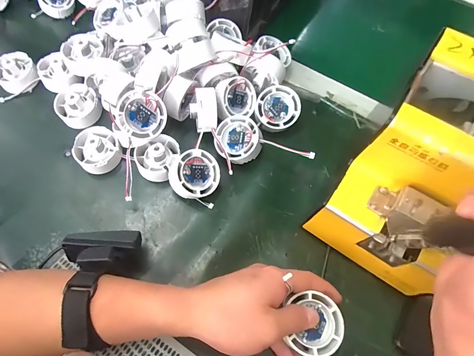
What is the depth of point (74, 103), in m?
0.381
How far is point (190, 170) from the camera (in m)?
0.335
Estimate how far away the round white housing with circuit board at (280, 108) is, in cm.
38.5
